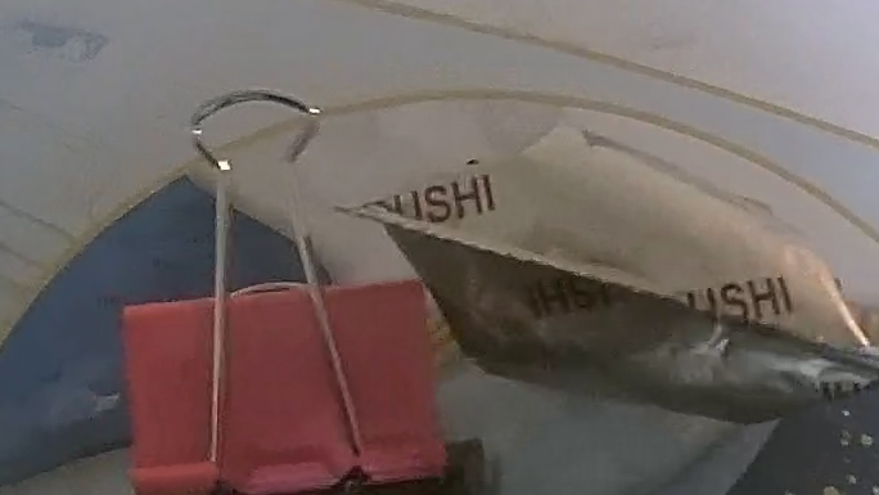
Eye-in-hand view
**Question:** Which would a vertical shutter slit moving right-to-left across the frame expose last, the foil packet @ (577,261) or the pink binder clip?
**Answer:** The pink binder clip

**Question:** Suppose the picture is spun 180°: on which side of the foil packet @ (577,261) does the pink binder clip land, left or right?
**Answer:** Right

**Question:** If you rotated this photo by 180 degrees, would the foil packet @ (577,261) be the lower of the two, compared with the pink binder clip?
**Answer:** Yes

